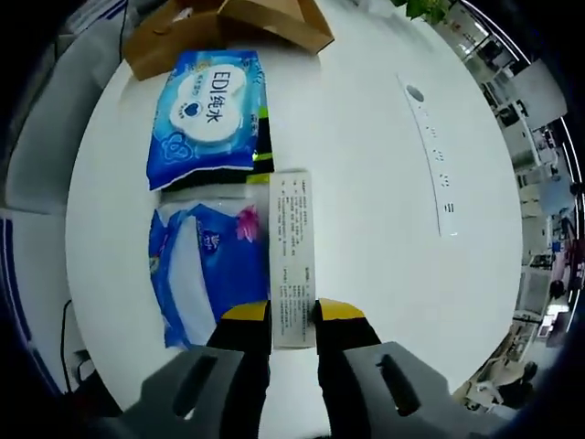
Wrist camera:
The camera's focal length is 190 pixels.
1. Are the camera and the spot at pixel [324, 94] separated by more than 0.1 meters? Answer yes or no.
Yes.
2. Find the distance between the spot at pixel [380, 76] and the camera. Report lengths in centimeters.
23.7 centimeters.
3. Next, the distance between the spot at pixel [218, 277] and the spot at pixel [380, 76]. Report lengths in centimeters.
36.1 centimeters.
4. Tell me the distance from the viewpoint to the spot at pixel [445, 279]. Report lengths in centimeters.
20.4 centimeters.
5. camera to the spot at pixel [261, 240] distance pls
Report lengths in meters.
0.151 meters.
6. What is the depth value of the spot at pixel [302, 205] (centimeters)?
12.2 centimeters.
